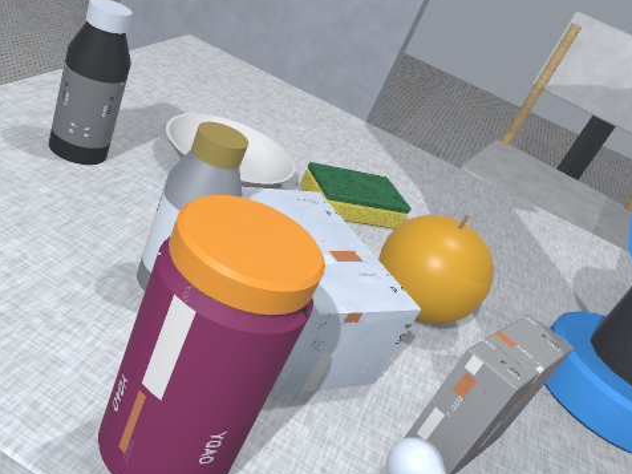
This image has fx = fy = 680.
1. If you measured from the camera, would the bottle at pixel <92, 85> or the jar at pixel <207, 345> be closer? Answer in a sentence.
Of the bottle at pixel <92, 85> and the jar at pixel <207, 345>, the one in front from the camera's view is the jar.
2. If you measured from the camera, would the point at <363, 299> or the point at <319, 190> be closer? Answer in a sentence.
Of the point at <363, 299> and the point at <319, 190>, the one in front from the camera's view is the point at <363, 299>.
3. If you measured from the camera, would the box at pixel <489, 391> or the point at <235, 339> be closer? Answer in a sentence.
Of the box at pixel <489, 391> and the point at <235, 339>, the one in front from the camera's view is the point at <235, 339>.
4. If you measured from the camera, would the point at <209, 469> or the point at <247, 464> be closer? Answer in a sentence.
Of the point at <209, 469> and the point at <247, 464>, the one in front from the camera's view is the point at <209, 469>.
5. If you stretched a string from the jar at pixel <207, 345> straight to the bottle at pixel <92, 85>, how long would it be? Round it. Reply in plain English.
Straight-line distance, the jar at pixel <207, 345> to the bottle at pixel <92, 85>: 30 centimetres.
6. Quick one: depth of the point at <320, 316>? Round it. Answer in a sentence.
The camera's distance to the point at <320, 316> comes out to 36 centimetres.
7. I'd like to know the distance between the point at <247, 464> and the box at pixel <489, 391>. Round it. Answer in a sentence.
The 3D distance between the point at <247, 464> and the box at pixel <489, 391> comes to 13 centimetres.
